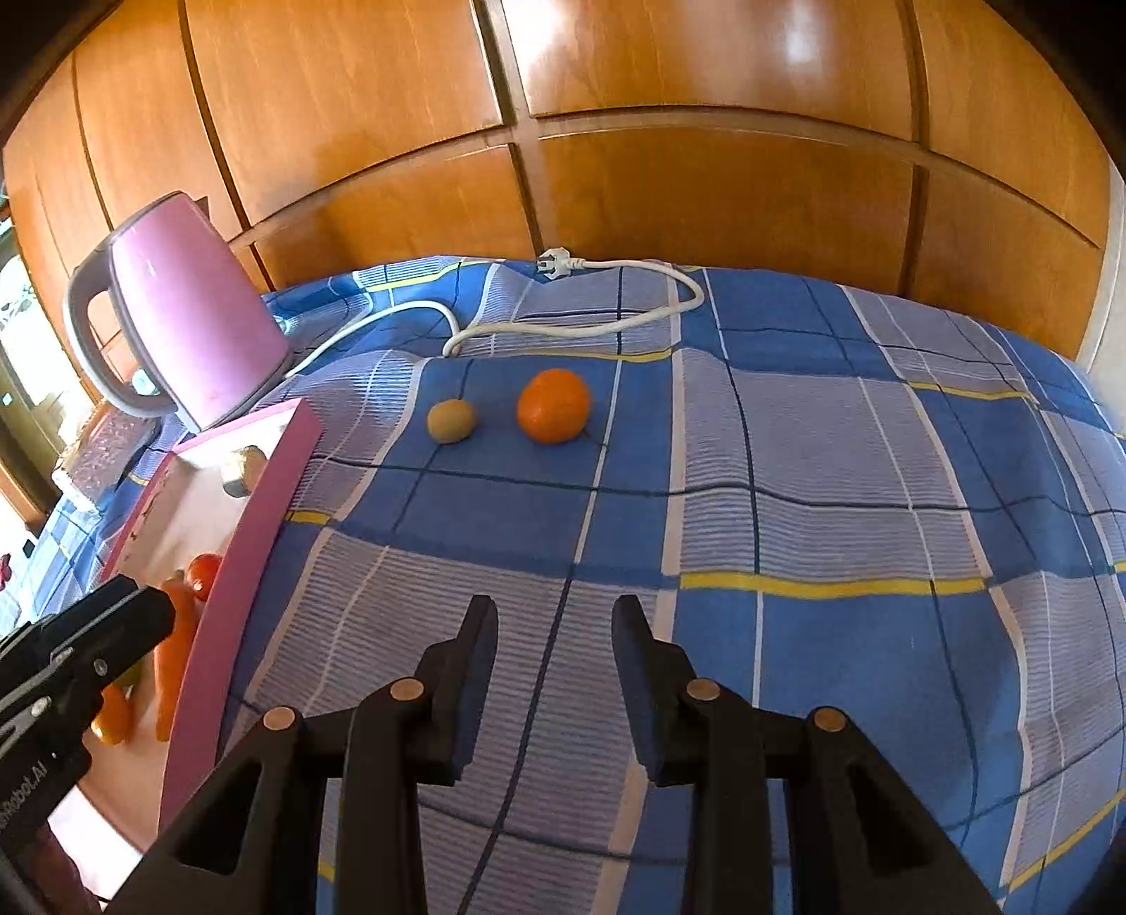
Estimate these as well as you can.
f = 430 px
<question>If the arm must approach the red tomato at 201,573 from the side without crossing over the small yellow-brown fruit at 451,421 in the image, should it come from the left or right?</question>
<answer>left</answer>
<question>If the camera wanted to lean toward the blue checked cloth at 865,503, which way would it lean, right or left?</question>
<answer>right</answer>
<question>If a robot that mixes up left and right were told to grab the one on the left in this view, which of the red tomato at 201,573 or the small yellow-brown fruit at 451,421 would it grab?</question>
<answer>the small yellow-brown fruit</answer>
